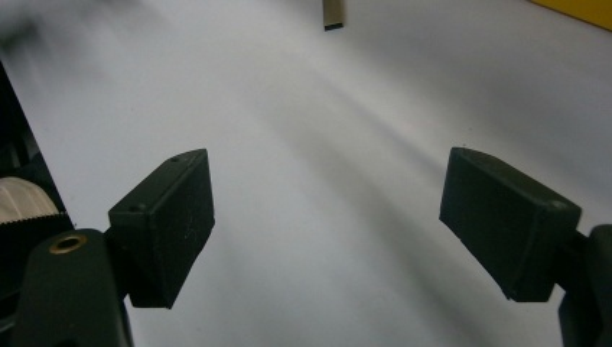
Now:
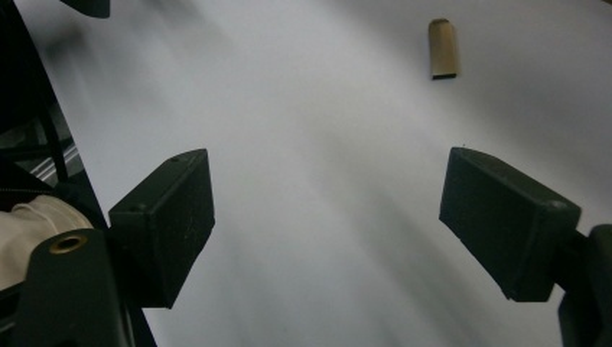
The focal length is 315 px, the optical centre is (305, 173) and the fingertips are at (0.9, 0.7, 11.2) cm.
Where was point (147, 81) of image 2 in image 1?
[95, 61]
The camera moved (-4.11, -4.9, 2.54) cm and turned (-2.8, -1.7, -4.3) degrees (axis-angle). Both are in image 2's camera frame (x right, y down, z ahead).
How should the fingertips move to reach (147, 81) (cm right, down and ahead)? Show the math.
In image 1: (95, 61)
Lens distortion: small
Corrected for the turn = (95, 61) rotated by (2.8, 1.7, 4.3) degrees = (114, 30)
Shift in y = 30 - 81 = -51 px
Pixels from centre = 30 - 173 = -143 px
Depth = (focal length * move down - pixels from centre * move ahead) / shift = (315 * (-4.9) - (-143) * 2.54) / (-51) = (-1543.5 - (-363.22)) / (-51) = -1180.28 / (-51) = 23.1 cm
Right of the camera = (x - centre x) * depth / focal length = (147 - 305) * 23.1 / 315 = -11.6 cm
Down from the camera = (y - centre y) * depth / focal length = (81 - 173) * 23.1 / 315 = -6.7 cm
From the fingertips = (right, down, depth) - fingertips = (-11.6, -6.7, 23.1) - (0.9, 0.7, 11.2) = (-12.5, -7.4, 11.9) cm
If I closed now, would that point be between the fingertips? no
